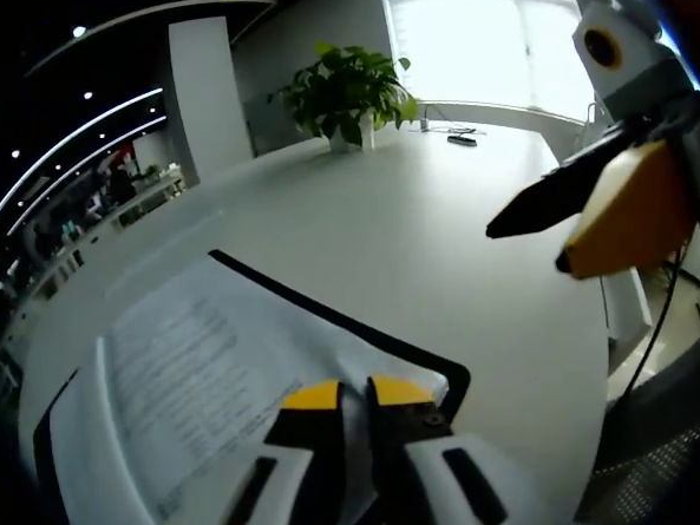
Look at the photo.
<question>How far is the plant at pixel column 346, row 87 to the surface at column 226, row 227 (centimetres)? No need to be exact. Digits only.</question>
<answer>43</answer>
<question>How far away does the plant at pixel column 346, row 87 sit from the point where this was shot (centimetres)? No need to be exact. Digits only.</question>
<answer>49</answer>
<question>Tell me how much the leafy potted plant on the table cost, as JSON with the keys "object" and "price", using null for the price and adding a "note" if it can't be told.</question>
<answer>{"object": "potted plant", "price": null, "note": "The price can't be told from the photo."}</answer>
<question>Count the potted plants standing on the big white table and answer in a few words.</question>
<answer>One potted plant.</answer>
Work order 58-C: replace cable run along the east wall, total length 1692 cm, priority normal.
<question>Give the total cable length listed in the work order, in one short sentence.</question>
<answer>The total cable length listed is 1692 cm.</answer>
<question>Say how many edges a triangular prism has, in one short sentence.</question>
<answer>A triangular prism has nine edges.</answer>
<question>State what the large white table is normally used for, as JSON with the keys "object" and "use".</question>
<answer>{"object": "table", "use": "providing a flat surface to work at or put things on"}</answer>
